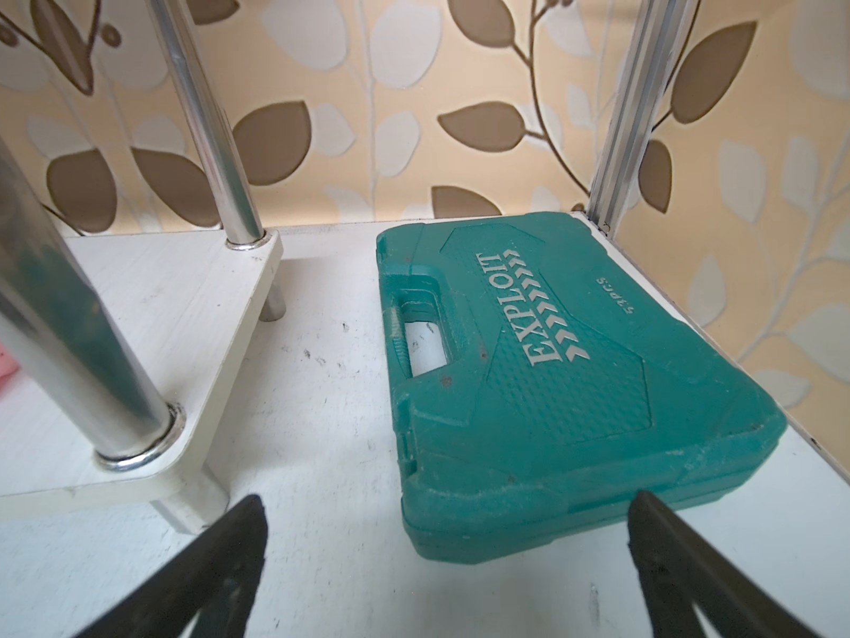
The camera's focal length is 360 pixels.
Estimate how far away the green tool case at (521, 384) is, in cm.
19.1
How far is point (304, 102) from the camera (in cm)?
39.4
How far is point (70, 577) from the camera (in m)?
0.173
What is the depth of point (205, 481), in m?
0.169
